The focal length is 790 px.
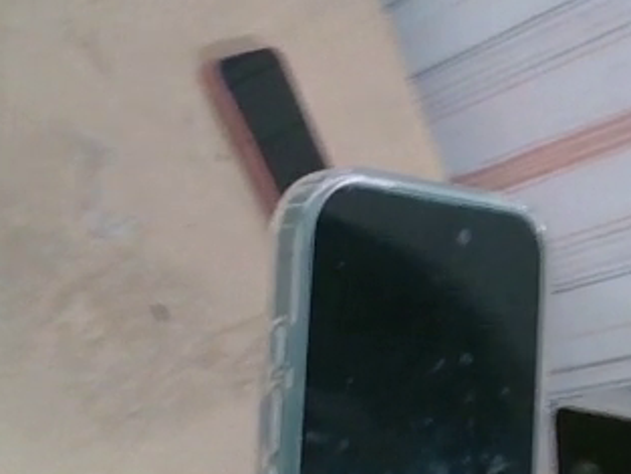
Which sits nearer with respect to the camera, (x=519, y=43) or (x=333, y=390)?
(x=333, y=390)

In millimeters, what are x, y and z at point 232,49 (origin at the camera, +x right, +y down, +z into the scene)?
(-54, -122, 516)

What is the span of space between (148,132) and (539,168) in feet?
1.352

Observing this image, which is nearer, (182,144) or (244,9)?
(182,144)

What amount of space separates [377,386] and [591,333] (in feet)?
2.028

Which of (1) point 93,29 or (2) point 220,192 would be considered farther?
(2) point 220,192

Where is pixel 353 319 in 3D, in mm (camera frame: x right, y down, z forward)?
(8, 16, 155)

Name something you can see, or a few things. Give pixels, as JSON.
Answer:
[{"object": "clear phone case", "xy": [273, 454]}]

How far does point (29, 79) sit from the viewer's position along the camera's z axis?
38.5 centimetres

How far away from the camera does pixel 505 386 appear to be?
17.8 centimetres

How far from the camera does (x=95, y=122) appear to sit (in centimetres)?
40.9

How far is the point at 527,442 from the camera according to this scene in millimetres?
181

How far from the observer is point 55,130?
0.388m

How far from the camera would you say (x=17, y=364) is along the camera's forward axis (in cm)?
33.5

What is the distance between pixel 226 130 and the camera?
1.602 ft

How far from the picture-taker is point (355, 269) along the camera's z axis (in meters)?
0.156

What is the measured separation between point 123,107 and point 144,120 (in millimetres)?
14
